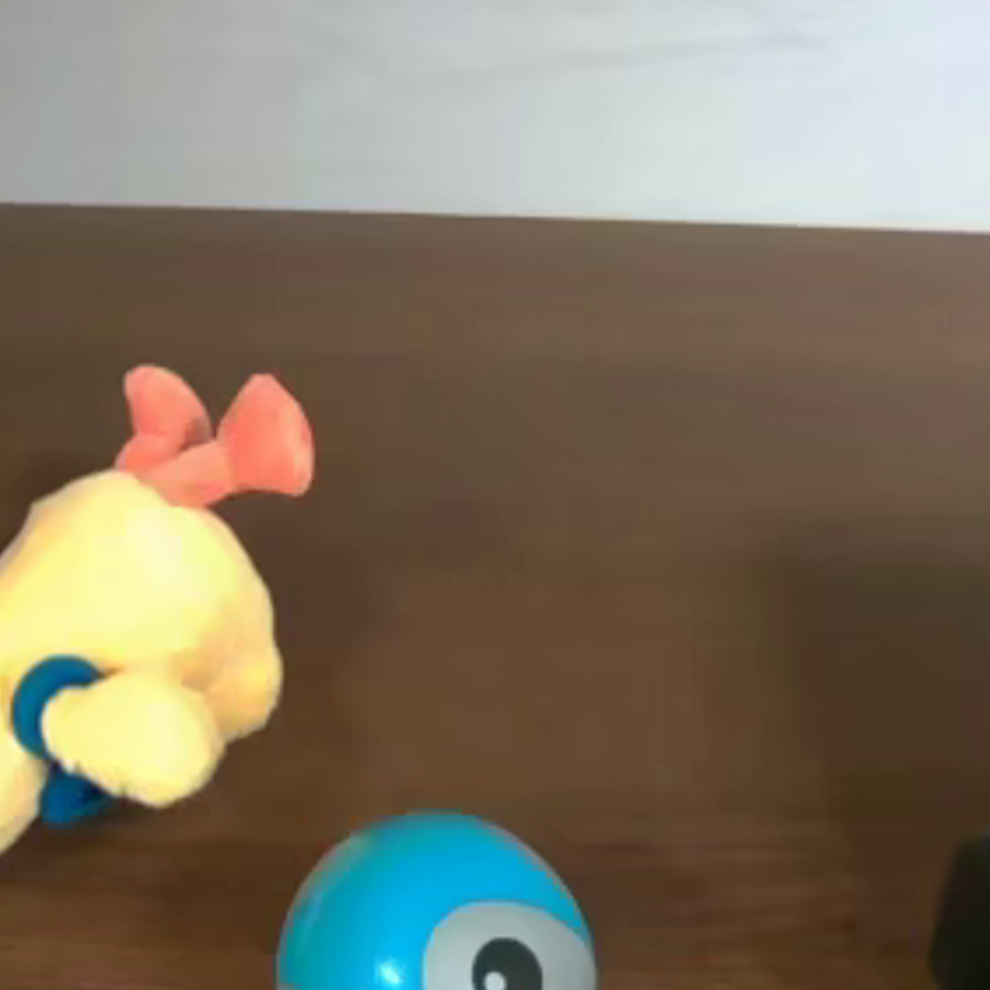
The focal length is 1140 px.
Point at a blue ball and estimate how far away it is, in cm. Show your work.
Location: (432, 977)
Edges: (278, 969), (592, 969)
Size in the image = 592 − 278 = 314 px
Real size ≈ 5.5 cm
Distance = focal length × real size / size in the image = 1140 × 5.5 / 314 = 20.0 cm
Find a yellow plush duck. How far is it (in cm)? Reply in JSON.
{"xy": [92, 690], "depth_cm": 24.3}
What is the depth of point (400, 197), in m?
0.598
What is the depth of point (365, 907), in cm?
19.5
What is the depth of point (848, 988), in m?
0.245
